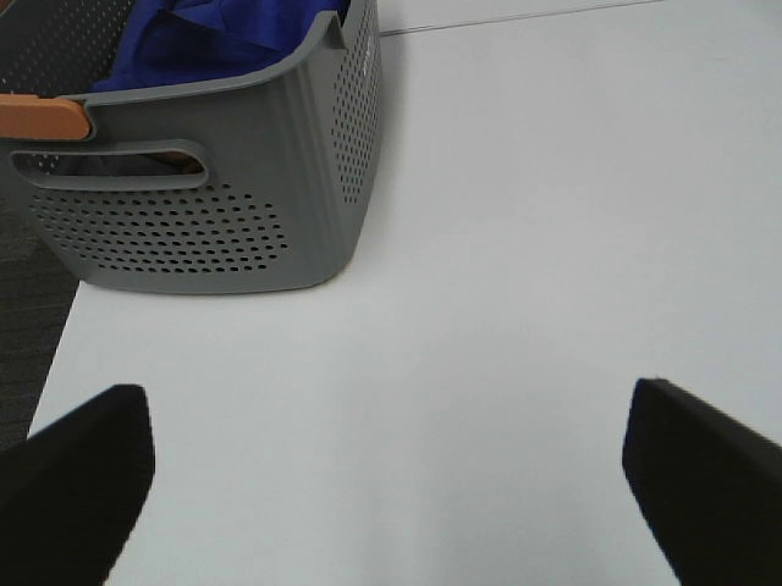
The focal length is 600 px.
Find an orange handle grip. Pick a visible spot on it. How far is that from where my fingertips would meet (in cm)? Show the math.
Where the fingertips would meet: at (388, 424), depth: about 12.1 cm
Orange handle grip: at (43, 119), depth: about 32.2 cm
Forward = object depth - fingertip depth = 32.2 - 12.1 = 20.1 cm
Right of the fingertips: about -18.3 cm
Down from the fingertips: about -11.0 cm
Total distance = sqrt(forward^2 + right^2 + down^2) = sqrt(20.1^2 + (-18.3)^2 + (-11.0)^2) = 29.3 cm
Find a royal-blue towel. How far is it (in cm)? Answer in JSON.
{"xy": [226, 37], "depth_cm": 50.9}
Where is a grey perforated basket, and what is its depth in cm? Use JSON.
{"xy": [221, 220], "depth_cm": 39.5}
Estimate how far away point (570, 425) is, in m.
0.38
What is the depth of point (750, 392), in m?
0.38
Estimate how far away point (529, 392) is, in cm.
39.4
